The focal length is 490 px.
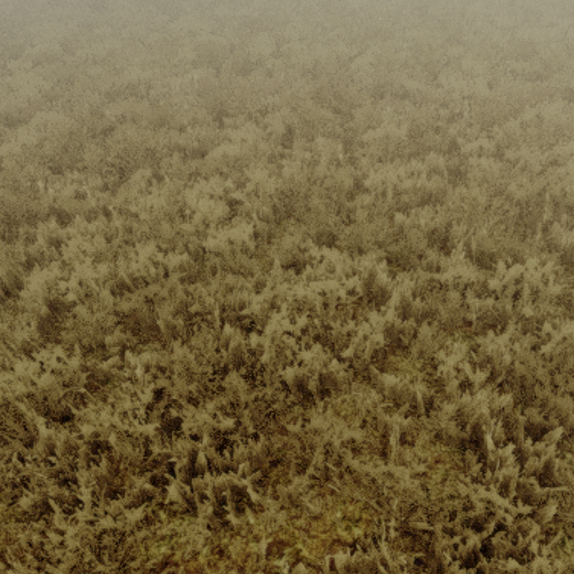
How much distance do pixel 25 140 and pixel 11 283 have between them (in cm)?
293

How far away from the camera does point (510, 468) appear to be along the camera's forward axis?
10.2 ft

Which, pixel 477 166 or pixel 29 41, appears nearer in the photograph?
pixel 477 166

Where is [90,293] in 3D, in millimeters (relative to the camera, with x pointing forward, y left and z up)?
(5009, 1991, -53)

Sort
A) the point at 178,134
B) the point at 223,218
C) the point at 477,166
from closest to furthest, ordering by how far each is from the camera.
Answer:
1. the point at 223,218
2. the point at 477,166
3. the point at 178,134

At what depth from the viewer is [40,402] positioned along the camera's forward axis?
390 centimetres

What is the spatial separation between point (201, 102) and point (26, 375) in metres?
6.54

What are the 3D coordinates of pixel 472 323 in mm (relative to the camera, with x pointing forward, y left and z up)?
(4563, -1756, -337)

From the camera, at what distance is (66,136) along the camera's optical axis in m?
7.52

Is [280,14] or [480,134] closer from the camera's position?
[480,134]

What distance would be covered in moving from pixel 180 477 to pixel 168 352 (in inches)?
49.0

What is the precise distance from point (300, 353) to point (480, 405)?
1.39m

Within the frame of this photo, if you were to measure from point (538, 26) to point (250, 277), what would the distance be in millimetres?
10537

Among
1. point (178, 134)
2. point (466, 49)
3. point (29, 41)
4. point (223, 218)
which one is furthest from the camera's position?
point (29, 41)

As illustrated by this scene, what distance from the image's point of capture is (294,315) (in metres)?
4.49

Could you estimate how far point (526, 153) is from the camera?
19.9ft

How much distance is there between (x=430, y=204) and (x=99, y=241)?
12.2 feet

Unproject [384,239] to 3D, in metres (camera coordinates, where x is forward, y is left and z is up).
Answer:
(5.30, -1.07, 0.53)

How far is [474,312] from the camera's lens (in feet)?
13.8

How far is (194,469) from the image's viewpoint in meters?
3.61

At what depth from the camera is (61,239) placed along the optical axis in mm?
6000

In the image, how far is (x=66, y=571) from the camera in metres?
2.67
